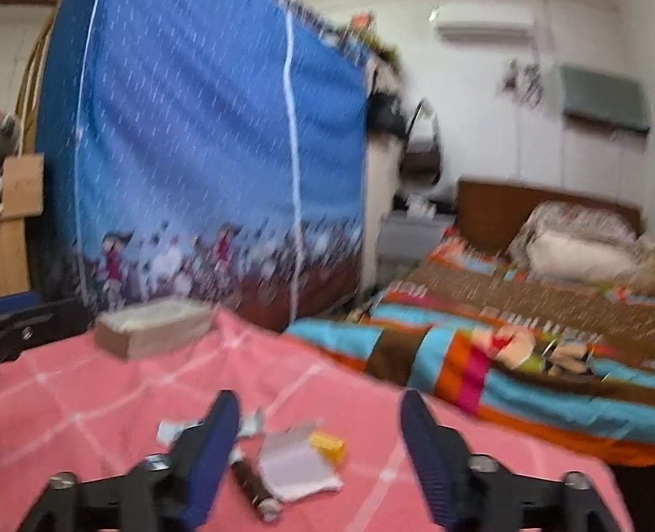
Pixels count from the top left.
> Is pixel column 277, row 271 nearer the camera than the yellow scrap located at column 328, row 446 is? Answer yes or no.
No
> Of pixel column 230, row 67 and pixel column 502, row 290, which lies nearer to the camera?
pixel column 230, row 67
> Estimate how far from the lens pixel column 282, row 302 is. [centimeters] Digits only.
126.3
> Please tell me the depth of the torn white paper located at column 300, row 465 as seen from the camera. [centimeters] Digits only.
17.8
